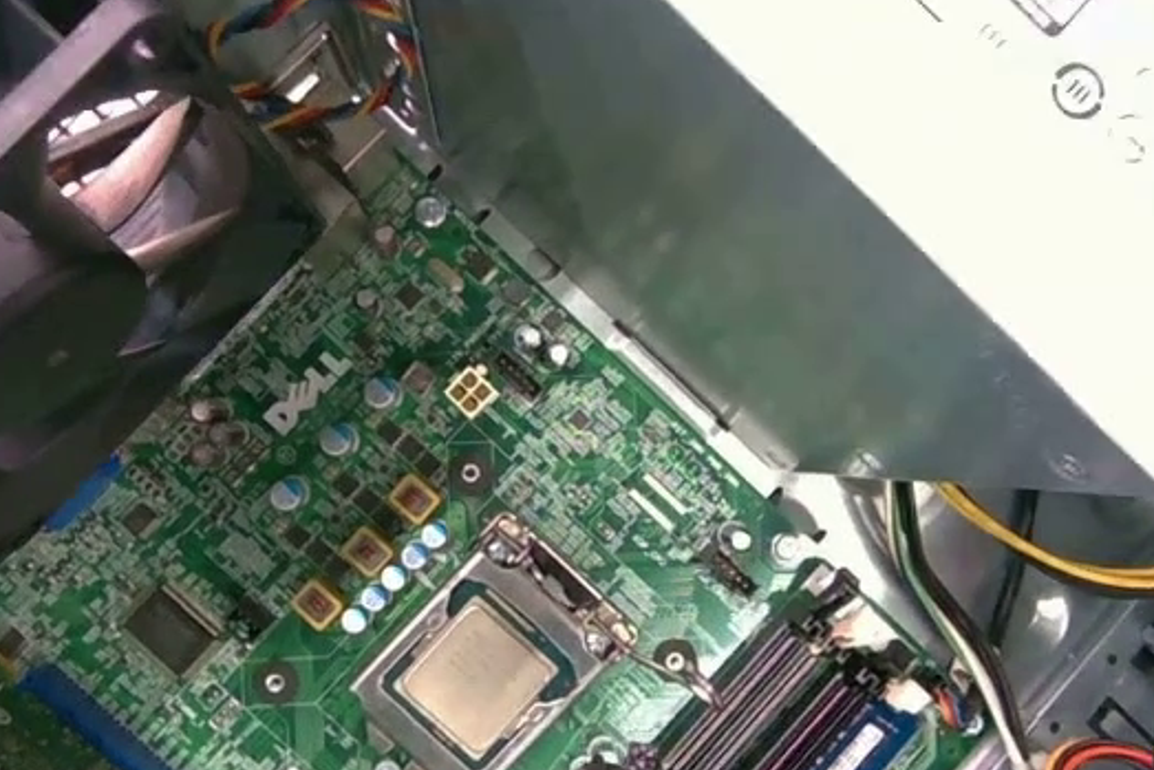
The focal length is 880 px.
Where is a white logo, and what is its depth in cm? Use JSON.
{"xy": [283, 415], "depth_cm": 23.1}
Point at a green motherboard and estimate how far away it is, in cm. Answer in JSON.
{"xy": [276, 605], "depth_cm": 23.0}
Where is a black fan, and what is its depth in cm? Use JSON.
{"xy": [80, 212], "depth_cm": 13.0}
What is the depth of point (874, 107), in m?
0.098
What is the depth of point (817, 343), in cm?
14.6
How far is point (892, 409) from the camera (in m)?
0.144
